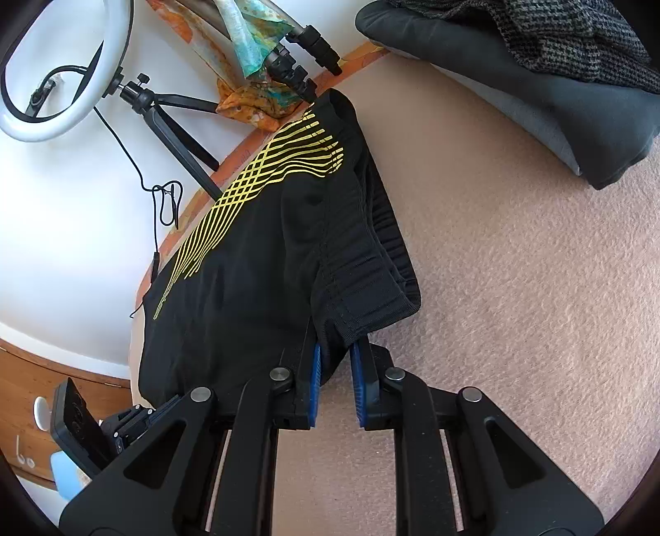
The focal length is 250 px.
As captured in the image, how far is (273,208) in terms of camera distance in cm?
19.2

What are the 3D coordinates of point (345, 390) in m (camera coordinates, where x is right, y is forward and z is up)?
(0.008, 0.125, -0.071)

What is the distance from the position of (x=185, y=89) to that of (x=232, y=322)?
31.4 centimetres

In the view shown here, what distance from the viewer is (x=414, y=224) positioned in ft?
0.438

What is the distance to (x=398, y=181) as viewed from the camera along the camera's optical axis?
14.9cm

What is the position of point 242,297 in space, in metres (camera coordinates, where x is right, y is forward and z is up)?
(-0.067, 0.183, -0.029)

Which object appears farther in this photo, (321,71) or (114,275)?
(114,275)

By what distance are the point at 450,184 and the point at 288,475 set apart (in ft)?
0.687

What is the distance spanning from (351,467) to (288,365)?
0.267ft

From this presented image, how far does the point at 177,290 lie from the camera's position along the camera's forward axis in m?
0.301

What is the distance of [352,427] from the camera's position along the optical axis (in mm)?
114

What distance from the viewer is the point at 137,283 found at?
56.8cm

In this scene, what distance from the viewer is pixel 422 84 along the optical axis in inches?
6.37

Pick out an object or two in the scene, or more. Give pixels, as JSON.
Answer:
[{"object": "stacked clothes", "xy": [536, 62]}]

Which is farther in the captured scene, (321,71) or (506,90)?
(321,71)

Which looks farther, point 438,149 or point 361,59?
point 361,59

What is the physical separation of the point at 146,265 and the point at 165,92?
45.0 cm

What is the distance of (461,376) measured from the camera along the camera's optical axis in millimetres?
95
